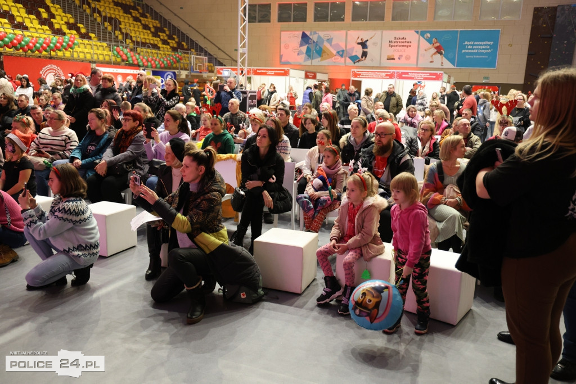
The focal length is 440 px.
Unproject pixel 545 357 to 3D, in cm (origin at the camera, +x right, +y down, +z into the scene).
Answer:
(99, 64, 170)

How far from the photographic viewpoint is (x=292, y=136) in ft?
20.5

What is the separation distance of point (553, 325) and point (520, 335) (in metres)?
0.20

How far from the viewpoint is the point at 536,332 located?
5.47ft

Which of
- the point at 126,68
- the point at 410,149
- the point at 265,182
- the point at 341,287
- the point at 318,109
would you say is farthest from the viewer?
the point at 126,68

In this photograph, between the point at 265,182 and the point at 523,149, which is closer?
the point at 523,149

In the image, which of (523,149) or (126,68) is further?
(126,68)

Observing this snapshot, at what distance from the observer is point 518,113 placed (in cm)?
754

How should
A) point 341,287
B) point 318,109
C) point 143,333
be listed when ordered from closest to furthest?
point 143,333 → point 341,287 → point 318,109

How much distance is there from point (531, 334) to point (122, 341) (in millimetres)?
2174

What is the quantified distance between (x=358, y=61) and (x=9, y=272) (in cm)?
1779

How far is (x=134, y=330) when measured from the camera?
2787 millimetres

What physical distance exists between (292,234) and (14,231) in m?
2.43

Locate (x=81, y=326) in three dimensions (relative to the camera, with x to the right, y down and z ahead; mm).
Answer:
(-1302, 853, 2803)

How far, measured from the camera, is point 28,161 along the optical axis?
4316 millimetres

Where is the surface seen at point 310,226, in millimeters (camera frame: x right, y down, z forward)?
(214, 336, 4277)

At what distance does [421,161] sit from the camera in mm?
5371

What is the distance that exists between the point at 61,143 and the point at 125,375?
3.84 metres

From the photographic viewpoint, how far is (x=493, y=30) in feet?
56.5

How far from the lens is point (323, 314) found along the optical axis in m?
3.08

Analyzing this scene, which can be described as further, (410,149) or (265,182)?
(410,149)

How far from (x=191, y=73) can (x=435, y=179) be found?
17137 mm

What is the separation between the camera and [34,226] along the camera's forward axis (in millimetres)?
3184
